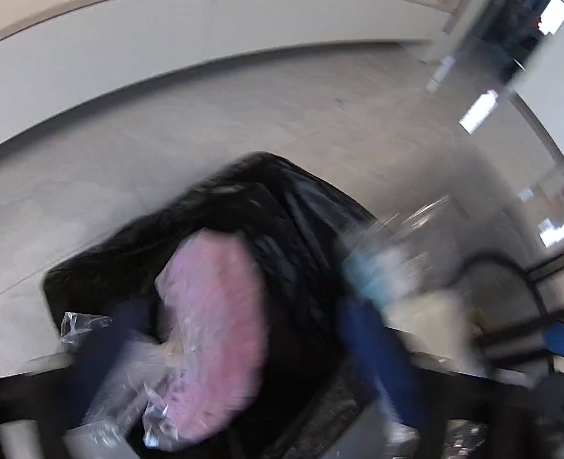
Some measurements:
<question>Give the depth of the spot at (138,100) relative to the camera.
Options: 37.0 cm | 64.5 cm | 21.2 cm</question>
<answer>64.5 cm</answer>
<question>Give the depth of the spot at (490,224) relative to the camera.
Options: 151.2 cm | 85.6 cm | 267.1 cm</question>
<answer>85.6 cm</answer>
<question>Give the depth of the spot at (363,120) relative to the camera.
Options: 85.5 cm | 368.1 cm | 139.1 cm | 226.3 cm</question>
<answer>85.5 cm</answer>
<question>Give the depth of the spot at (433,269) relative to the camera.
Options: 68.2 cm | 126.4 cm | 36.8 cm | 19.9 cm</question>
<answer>68.2 cm</answer>
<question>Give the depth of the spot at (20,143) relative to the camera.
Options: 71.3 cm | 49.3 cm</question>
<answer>49.3 cm</answer>
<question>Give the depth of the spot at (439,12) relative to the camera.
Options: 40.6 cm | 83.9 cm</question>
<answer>83.9 cm</answer>
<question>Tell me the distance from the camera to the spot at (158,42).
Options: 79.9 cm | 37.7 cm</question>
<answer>37.7 cm</answer>
